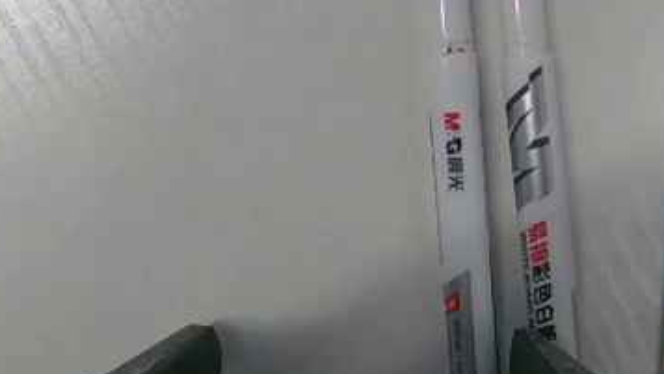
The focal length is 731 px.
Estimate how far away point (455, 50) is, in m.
0.140
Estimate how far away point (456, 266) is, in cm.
14.8
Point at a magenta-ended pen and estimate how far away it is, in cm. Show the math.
Pixel: (461, 251)
Edges: (433, 200), (485, 196)
Size in pixels = sqrt((485 - 433)^2 + (200 - 196)^2) = 52 px
Real size: about 1.0 cm
Distance from the camera = focal length * real size / size in pixels = 731 * 1.0 / 52 = 14.1 cm
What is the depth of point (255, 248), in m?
0.147
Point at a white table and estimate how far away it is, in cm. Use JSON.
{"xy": [76, 29], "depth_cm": 13.5}
